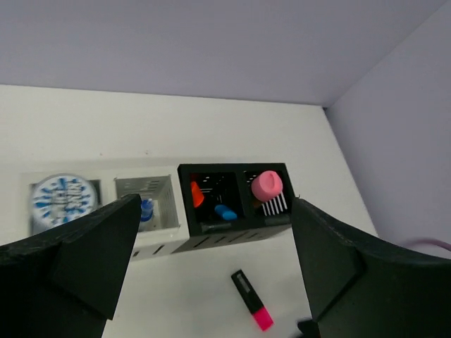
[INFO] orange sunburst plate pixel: not in the image
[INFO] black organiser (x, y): (x=225, y=236)
